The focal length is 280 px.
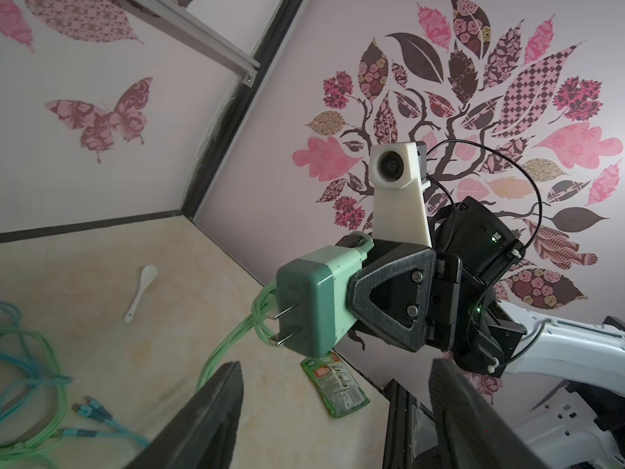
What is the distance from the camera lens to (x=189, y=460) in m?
0.070

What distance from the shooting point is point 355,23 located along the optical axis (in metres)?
0.646

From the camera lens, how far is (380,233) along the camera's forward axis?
0.223 m

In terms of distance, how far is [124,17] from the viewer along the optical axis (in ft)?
1.527

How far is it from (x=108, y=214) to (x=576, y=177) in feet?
3.328

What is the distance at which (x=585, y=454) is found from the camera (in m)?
0.328

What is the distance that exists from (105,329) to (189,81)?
486 mm

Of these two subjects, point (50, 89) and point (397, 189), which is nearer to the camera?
point (397, 189)

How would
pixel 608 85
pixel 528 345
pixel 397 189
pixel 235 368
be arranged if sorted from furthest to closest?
pixel 608 85
pixel 528 345
pixel 397 189
pixel 235 368

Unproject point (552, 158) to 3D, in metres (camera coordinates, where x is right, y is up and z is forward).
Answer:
(0.507, 0.150, 0.551)

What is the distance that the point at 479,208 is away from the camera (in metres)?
0.247

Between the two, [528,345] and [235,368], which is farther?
[528,345]

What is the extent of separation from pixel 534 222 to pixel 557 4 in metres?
0.412

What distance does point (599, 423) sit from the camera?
1.065 feet

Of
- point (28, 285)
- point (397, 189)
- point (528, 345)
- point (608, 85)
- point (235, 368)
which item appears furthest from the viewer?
point (608, 85)

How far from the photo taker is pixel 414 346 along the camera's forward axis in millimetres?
180

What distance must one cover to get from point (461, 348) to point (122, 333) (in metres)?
0.483

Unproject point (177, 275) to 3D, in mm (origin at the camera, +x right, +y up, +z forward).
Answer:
(-280, -78, 630)

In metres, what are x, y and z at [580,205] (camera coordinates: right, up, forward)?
(0.563, 0.056, 0.547)

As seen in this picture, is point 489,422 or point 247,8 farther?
point 247,8

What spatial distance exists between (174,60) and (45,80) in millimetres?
211

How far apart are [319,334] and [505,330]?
0.234 metres

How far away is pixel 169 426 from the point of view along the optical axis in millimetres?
72
